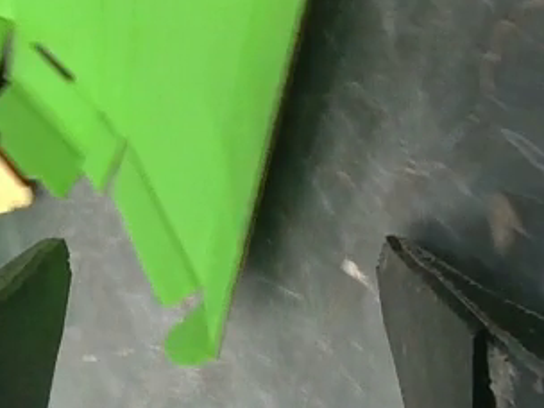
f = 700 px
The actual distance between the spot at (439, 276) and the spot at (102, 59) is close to 19 centimeters.
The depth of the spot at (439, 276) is 12 centimeters.
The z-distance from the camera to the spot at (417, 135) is 14 centimeters.
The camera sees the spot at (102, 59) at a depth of 27 centimeters.
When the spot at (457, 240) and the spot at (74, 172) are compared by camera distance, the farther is the spot at (74, 172).
